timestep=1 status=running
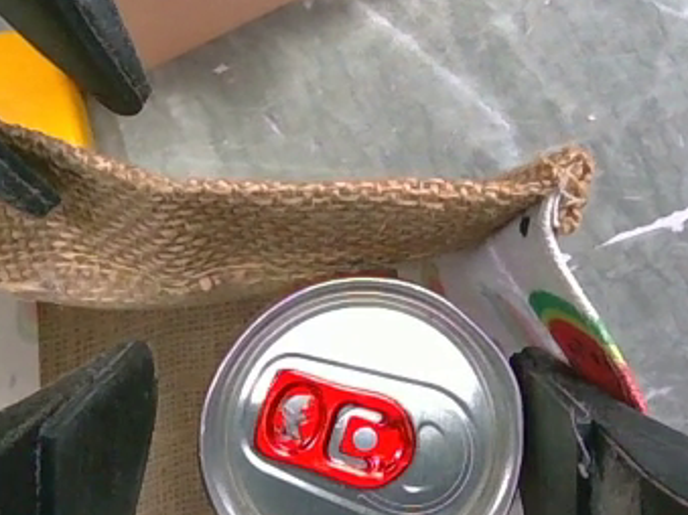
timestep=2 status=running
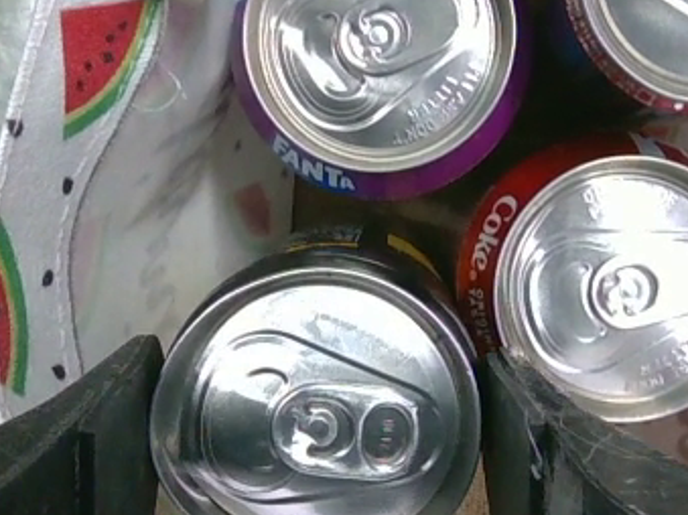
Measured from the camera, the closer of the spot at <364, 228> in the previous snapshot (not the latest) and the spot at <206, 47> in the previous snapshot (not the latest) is the spot at <364, 228> in the previous snapshot (not the latest).
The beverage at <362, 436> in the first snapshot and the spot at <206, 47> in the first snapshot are 18 centimetres apart.
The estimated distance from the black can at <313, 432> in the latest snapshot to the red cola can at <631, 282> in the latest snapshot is 7 centimetres.
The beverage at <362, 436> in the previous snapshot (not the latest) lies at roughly 12 centimetres from the camera.
